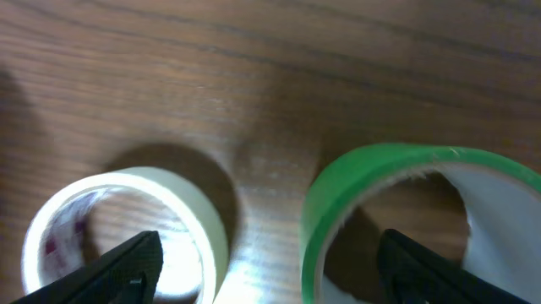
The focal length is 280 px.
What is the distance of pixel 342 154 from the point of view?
5.31 inches

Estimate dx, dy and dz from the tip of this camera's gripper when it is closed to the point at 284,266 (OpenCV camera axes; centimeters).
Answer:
(0.9, 2.5, 4.6)

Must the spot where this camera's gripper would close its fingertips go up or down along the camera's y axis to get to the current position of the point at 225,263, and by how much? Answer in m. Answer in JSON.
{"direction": "down", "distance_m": 0.022}

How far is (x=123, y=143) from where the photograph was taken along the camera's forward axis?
14.5 centimetres

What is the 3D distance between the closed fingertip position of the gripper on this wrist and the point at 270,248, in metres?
0.049

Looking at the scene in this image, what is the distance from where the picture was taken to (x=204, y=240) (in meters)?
0.118

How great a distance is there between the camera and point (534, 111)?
0.414 ft

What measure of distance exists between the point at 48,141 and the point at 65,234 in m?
0.052

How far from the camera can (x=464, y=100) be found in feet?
0.422

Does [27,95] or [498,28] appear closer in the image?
[498,28]

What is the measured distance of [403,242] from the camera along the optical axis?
81 mm

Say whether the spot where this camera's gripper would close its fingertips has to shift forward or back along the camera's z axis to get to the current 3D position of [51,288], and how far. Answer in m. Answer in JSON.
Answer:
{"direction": "back", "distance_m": 0.036}

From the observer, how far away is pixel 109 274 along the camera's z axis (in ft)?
0.217

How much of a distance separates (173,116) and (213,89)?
1.00 inches

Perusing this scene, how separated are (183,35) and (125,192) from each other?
0.287 ft

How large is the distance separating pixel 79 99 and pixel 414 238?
0.616 ft

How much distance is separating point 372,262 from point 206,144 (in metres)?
0.102

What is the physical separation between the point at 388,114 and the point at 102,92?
0.481 ft

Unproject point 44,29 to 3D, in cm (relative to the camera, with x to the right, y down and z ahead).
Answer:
(-11.9, -6.5, 14.5)

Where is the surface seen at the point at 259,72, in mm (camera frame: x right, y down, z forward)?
(-4, -39, 136)

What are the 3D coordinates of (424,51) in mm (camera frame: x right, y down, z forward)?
(74, -47, 129)

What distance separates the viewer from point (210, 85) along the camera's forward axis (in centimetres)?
13.9

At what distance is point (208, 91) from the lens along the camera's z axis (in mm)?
139
